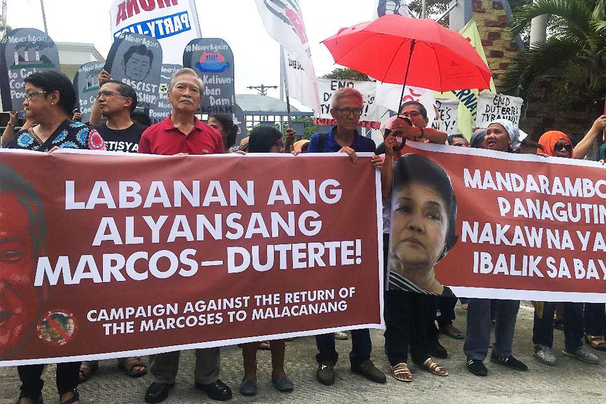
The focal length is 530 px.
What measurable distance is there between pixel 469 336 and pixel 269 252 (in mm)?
1649

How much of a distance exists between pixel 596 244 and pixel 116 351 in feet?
10.9

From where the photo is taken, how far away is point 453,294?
3508 millimetres

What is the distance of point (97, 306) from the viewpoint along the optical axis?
279 cm

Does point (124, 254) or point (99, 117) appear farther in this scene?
point (99, 117)

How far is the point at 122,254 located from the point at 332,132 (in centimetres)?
160

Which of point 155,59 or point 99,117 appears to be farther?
point 155,59

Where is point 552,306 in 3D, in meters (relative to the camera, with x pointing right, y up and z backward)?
(1.89, -0.79, -4.01)

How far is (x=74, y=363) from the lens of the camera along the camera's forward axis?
2.88 meters

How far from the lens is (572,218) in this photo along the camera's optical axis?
3.80 m

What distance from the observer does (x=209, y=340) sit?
2.97m

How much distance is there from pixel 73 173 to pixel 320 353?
6.22ft

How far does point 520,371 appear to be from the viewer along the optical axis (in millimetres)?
3777

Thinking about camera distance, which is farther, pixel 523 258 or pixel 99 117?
pixel 99 117

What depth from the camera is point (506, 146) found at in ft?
12.8

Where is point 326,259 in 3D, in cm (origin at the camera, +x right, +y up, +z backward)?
(14, -35, -324)

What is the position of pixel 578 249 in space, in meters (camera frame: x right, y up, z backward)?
(1.97, -0.34, -3.79)

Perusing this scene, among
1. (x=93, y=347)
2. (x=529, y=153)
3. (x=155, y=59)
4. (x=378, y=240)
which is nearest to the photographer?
(x=93, y=347)

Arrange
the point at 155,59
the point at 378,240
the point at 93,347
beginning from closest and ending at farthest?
the point at 93,347 → the point at 378,240 → the point at 155,59

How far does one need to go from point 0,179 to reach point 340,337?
293 centimetres

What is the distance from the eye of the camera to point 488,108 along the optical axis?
7.92 metres

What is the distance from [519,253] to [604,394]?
1.02 meters

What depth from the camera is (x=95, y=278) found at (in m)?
2.78
